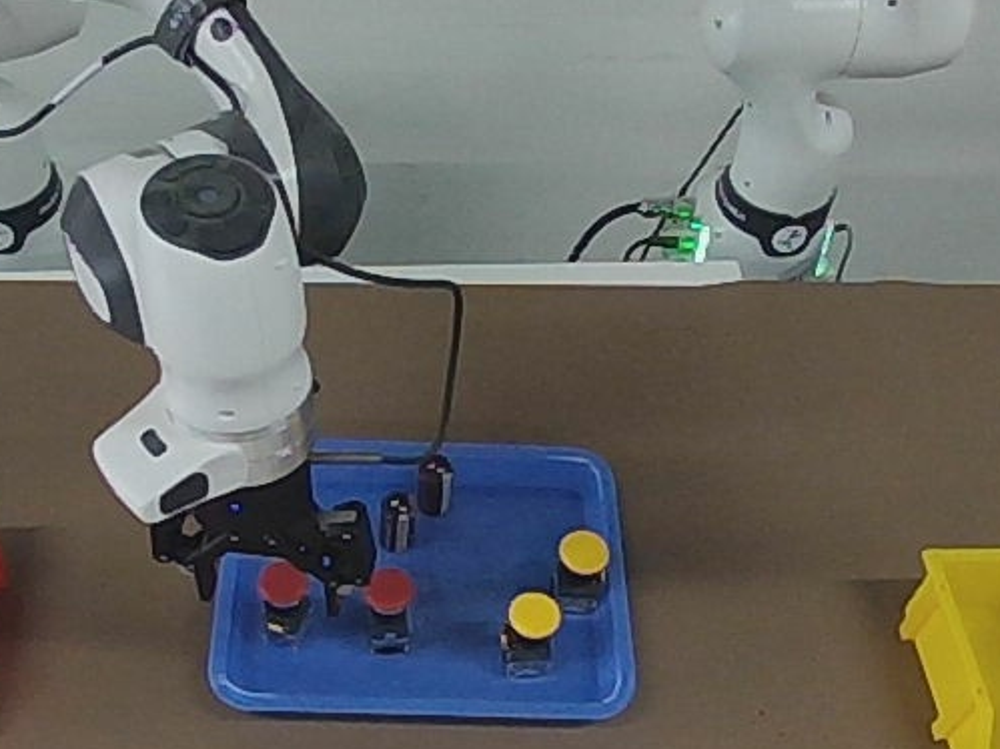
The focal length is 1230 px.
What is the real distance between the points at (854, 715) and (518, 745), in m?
0.268
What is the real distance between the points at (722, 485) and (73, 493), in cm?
57.7
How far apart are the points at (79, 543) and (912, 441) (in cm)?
75.7
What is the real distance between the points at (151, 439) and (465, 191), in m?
1.349
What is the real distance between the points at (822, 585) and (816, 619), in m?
0.035
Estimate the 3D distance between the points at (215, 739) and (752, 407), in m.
0.586
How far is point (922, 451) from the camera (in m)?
1.125
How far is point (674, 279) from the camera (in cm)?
125.4
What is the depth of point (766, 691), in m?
0.986
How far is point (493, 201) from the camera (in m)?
1.965
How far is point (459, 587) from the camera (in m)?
1.033
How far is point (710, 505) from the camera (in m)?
1.088
